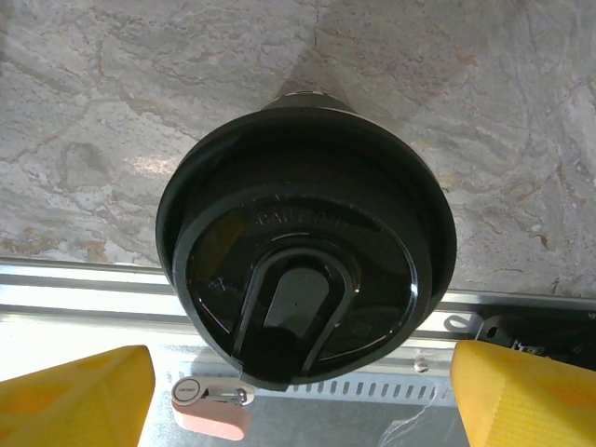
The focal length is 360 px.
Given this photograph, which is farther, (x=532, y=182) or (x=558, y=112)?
(x=532, y=182)

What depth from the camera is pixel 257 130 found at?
0.090m

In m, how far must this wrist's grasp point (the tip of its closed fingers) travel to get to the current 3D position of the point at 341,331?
0.018

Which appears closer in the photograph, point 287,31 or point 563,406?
point 563,406

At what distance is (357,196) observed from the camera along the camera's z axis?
8.4cm

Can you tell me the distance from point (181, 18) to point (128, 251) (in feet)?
0.499

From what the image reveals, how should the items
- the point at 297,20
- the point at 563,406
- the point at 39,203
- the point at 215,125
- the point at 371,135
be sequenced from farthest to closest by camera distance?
1. the point at 39,203
2. the point at 215,125
3. the point at 297,20
4. the point at 371,135
5. the point at 563,406

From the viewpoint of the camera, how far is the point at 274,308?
0.330 feet

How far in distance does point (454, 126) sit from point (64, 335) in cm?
32.5

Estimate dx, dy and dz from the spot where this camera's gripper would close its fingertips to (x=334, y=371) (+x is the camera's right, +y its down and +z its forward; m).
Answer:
(0.010, 0.010, 0.018)

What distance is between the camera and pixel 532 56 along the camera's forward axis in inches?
7.23

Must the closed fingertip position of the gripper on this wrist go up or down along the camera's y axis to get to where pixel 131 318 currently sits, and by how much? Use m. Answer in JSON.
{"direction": "down", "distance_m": 0.038}

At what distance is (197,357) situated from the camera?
11.81 inches

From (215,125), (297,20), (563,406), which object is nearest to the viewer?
(563,406)

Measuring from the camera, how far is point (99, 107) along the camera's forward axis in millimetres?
200

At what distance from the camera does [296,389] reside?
0.319 m

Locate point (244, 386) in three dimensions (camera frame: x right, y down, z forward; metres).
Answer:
(-0.046, 0.136, 0.302)

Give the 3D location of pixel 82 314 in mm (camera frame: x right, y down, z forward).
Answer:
(-168, 70, 280)

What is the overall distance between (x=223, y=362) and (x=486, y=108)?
0.266 m

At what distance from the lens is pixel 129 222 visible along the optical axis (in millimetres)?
237

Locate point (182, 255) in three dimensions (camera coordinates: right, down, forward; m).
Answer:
(-0.030, 0.008, 0.094)

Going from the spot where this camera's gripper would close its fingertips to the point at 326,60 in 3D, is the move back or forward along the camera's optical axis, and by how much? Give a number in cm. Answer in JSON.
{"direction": "forward", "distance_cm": 9.3}

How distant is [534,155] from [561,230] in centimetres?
6.1

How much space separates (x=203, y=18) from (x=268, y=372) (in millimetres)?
166

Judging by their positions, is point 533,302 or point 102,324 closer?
point 533,302

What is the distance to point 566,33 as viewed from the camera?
17.8cm

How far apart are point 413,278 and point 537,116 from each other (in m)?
0.162
